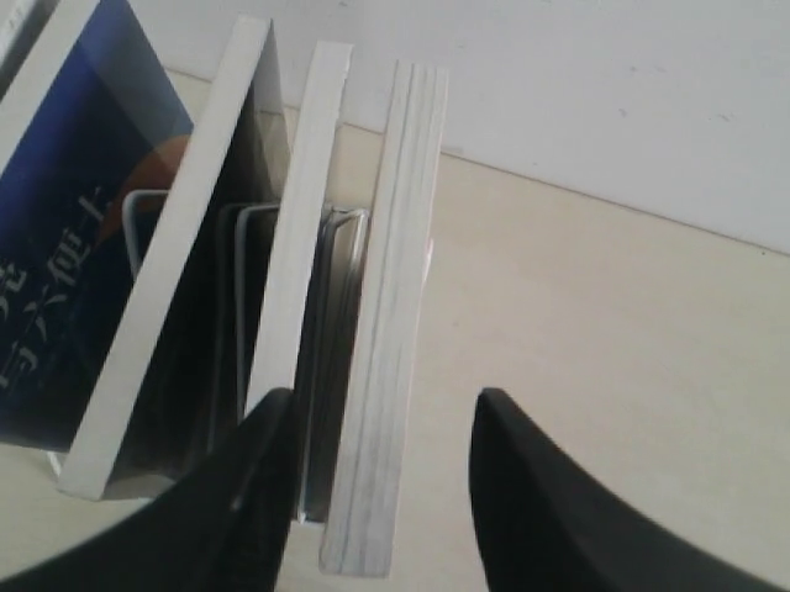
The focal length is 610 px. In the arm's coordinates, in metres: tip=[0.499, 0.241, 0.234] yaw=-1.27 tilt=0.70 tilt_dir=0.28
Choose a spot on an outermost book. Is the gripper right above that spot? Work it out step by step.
Outermost book: pixel (395, 308)
Going straight down, the gripper lands at: (386, 440)
Offset right in the picture ≈ 0.002 m
Offset up in the picture ≈ 0.033 m
Picture right, in the arm's axes = (cos(yaw), sin(yaw)) = (cos(-1.27), sin(-1.27)) = (0.296, -0.955)
Picture up, in the arm's axes = (-sin(yaw), cos(yaw)) = (0.955, 0.296)
Move = offset right × picture right + offset up × picture up = 0.002 × (0.296, -0.955) + 0.033 × (0.955, 0.296) = (0.032, 0.008) m
New position = tip + move = (0.499, 0.241) + (0.032, 0.008) = (0.531, 0.249) m
Length of the move = √(0.032² + 0.008²) = 0.033 m
Lined up (within 0.02 m)? 0.033 ≥ 0.02, so no
